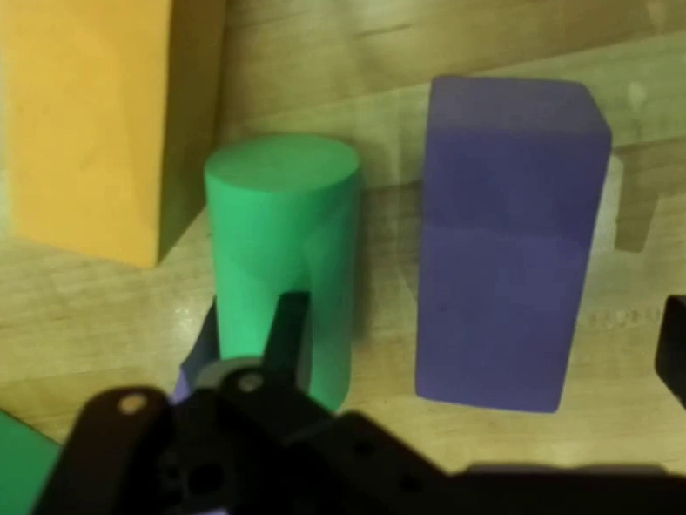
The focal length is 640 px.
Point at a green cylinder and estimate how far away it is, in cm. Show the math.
Pixel: (283, 180)
Edge pixels: (214, 272), (353, 272)
Size in pixels = 353 − 214 = 139 px
True size ≈ 3.4 cm
Depth = focal length × true size ÷ size in pixels = 640 × 3.4 ÷ 139 = 15.7 cm
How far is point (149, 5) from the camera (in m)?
0.125
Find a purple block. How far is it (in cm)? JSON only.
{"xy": [519, 132], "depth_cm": 12.5}
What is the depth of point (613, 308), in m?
0.189
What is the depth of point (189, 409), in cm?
11.3
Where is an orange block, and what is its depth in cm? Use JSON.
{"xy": [109, 0], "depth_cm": 12.5}
